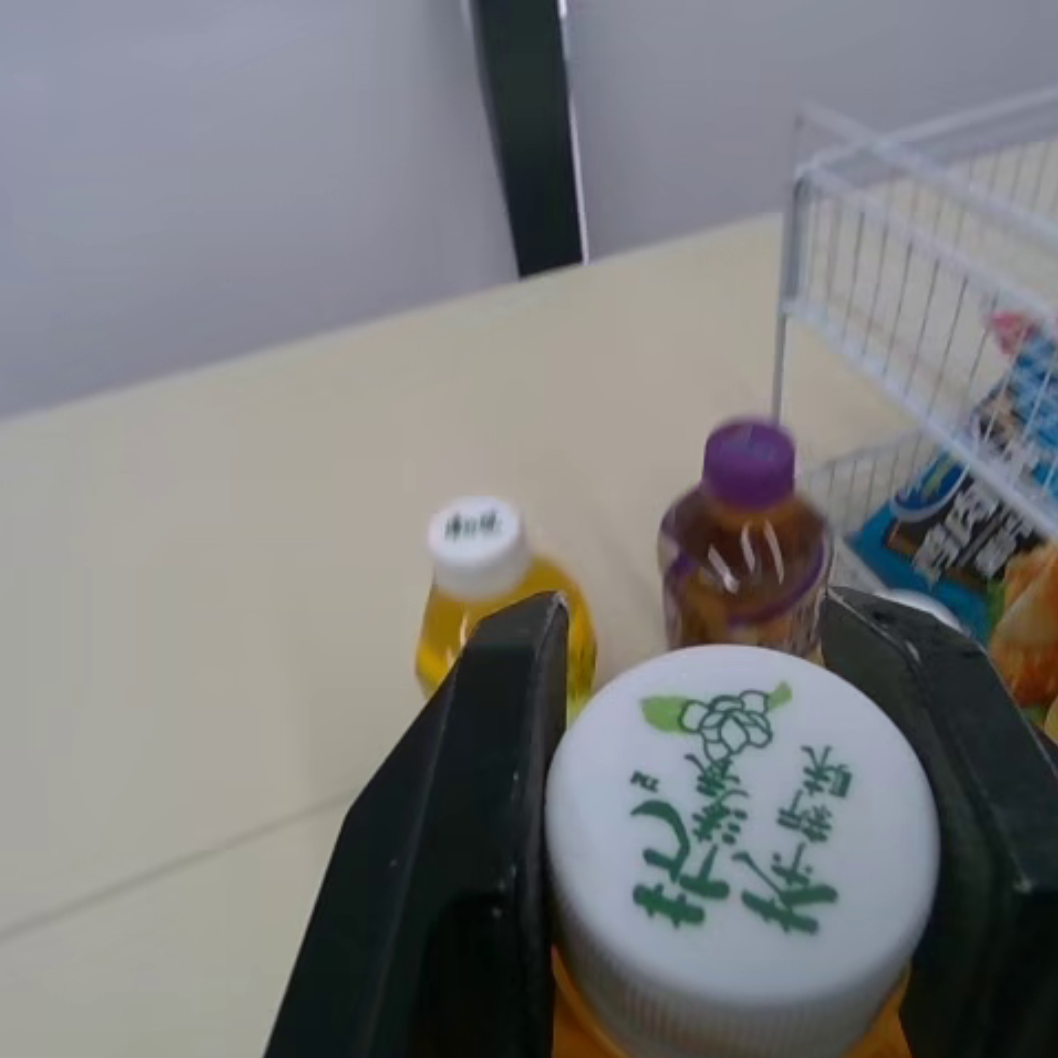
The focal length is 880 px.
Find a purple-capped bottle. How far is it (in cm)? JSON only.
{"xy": [744, 547], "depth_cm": 29.4}
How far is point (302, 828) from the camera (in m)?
0.367
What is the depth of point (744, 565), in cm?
29.5
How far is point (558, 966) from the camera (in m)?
0.069
